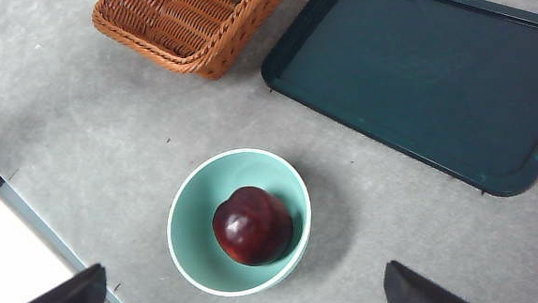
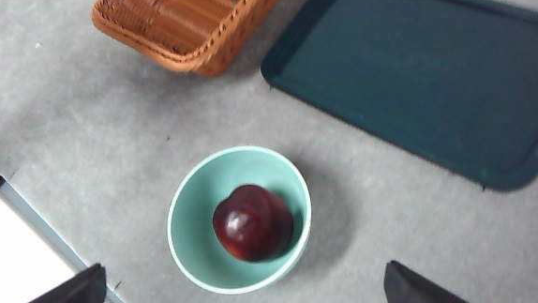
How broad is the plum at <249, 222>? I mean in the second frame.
Approximately 6.1cm
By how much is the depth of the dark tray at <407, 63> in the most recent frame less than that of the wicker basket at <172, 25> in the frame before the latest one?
12.8cm
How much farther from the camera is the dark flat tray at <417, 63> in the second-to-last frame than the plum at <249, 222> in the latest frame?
6.8cm
